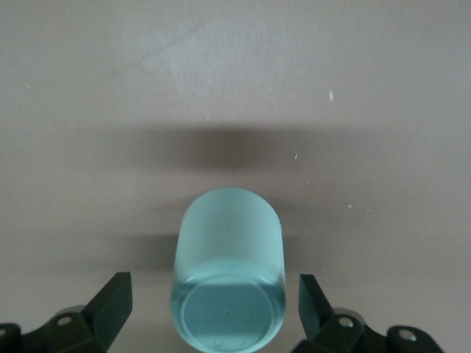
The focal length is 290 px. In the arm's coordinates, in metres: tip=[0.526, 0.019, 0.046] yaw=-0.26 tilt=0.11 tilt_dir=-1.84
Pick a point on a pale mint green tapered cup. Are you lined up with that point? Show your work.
Pale mint green tapered cup: at (228, 293)
Where the gripper would land: (218, 281)
Gap right in the image ≈ 0.007 m
Gap up in the image ≈ 0.016 m (as if seen from straight overhead; perspective puts the point's pixel below the landing spot)
Image right, in the arm's axes = (cos(yaw), sin(yaw)) = (cos(-0.26), sin(-0.26)) = (0.966, -0.257)
Image up, in the arm's axes = (-sin(yaw), cos(yaw)) = (0.257, 0.966)
Move = gap right × image right + gap up × image up = 0.007 × (0.966, -0.257) + 0.016 × (0.257, 0.966) = (0.011, 0.014) m
New position = tip + move = (0.526, 0.019) + (0.011, 0.014) = (0.537, 0.033) m
Length of the move = √(0.011² + 0.014²) = 0.018 m
Lined up (within 0.02 m)? 0.018 < 0.02, so yes
